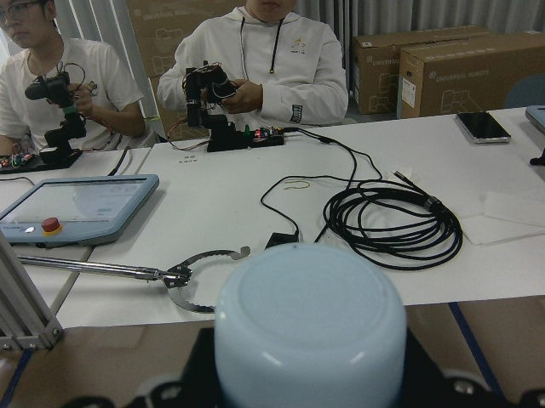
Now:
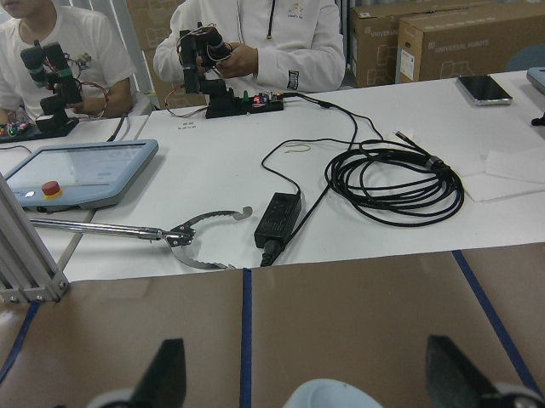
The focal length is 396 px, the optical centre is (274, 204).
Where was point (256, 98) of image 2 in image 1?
[257, 132]
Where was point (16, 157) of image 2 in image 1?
[18, 190]
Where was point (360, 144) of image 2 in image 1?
[359, 183]
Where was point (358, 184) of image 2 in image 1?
[356, 225]
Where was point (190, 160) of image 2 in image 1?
[190, 195]
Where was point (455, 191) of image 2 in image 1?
[453, 233]
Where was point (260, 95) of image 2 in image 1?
[261, 130]
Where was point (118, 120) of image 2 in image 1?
[121, 152]
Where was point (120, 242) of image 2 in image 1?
[117, 281]
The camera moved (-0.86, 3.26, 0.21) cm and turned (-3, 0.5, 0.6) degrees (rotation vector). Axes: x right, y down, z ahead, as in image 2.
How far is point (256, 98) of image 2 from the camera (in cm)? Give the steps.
In image 1: (257, 132)
Lens distortion: small
Corrected for the turn = (257, 132) rotated by (3, -0.5, -0.6) degrees = (252, 111)
Disparity in y = 111 − 98 = 13 px
Pixels from centre = 111 − 204 = -93 px
Depth = (focal length × move down − pixels from centre × move ahead) / disparity = (396 × 3.26 − (-93) × 0.21) / 13 = (1290.96 − (-19.53)) / 13 = 1310.49 / 13 = 100.8 cm
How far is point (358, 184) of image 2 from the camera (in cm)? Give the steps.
In image 1: (356, 225)
Lens distortion: small
Corrected for the turn = (356, 225) rotated by (3, -0.5, -0.6) degrees = (352, 203)
Disparity in y = 203 − 184 = 19 px
Pixels from centre = 203 − 204 = -1 px
Depth = (focal length × move down − pixels from centre × move ahead) / disparity = (396 × 3.26 − (-1) × 0.21) / 19 = (1290.96 − (-0.21)) / 19 = 1291.17 / 19 = 68.0 cm
